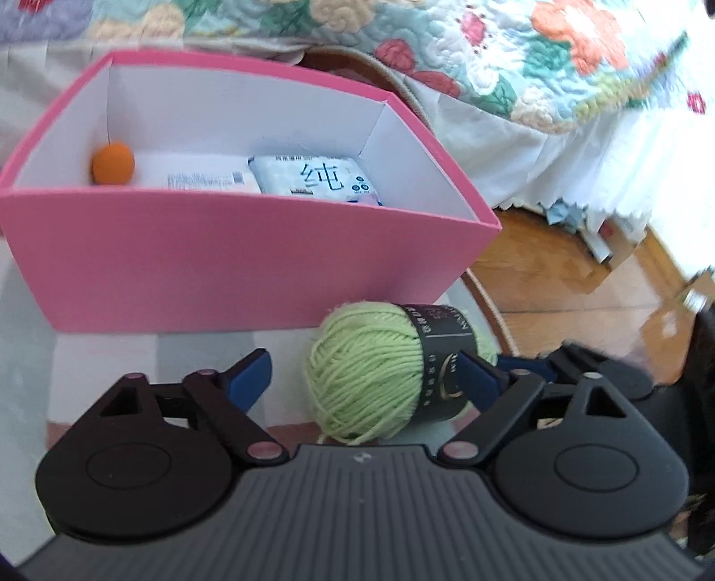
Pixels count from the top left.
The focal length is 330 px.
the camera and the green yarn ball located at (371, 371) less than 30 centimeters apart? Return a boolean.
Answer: true
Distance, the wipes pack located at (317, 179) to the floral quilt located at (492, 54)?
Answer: ~24.8 centimeters
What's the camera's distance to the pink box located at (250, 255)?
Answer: ~15.2 centimeters
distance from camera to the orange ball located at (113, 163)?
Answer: ~20.6 centimeters
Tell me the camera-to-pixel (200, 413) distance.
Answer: ~7.4 centimeters
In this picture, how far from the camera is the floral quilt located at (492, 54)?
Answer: ~29.5 centimeters
